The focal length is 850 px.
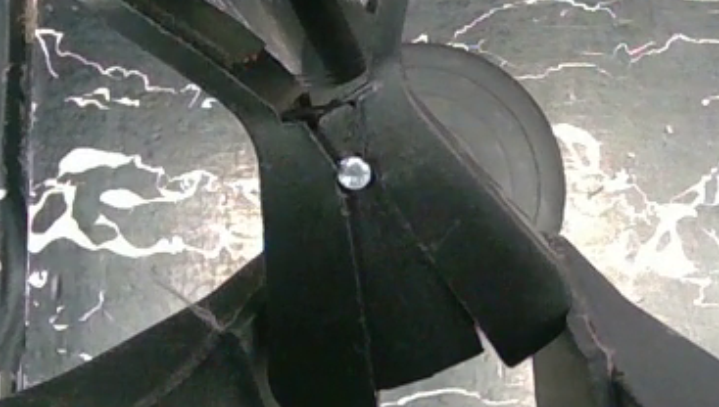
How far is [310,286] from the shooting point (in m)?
0.110

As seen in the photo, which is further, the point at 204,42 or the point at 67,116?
the point at 67,116

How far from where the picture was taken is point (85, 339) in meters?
0.334

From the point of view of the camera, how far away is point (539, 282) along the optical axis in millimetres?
108

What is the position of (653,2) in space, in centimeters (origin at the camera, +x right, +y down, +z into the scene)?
(11.3, -7.7, 31.3)

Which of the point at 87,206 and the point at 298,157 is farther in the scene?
the point at 87,206

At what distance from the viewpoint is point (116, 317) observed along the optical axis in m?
0.333

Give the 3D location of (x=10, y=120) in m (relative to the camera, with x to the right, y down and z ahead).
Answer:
(-0.131, -0.032, 0.339)

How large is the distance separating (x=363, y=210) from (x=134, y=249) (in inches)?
9.46

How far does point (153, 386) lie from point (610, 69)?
267 mm

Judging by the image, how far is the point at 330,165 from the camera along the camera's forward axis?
0.351 ft

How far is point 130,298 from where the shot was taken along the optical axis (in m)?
0.332

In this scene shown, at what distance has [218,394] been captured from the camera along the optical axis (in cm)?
9.4

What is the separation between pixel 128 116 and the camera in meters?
0.334

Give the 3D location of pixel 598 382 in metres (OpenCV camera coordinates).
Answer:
(0.023, 0.017, 0.081)

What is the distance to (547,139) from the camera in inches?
12.30

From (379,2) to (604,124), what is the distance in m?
0.233

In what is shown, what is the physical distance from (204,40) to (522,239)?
0.151 feet

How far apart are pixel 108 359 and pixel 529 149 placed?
0.238 metres

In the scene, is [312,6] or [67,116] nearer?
[312,6]
